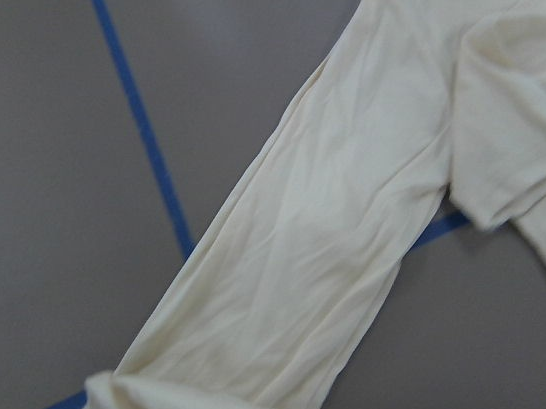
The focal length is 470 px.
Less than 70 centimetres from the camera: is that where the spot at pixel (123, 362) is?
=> yes
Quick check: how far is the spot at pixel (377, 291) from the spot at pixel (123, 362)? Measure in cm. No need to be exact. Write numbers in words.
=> seventeen centimetres
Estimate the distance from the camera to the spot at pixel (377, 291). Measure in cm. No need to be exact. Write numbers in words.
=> twenty-nine centimetres
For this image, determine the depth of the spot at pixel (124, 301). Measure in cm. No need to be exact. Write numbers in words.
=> thirty-one centimetres
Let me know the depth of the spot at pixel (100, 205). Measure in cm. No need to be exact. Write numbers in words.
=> thirty-three centimetres
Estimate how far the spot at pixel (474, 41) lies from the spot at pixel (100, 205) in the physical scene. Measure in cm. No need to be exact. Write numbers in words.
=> twenty-nine centimetres
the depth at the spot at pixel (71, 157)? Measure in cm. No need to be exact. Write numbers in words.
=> thirty-five centimetres
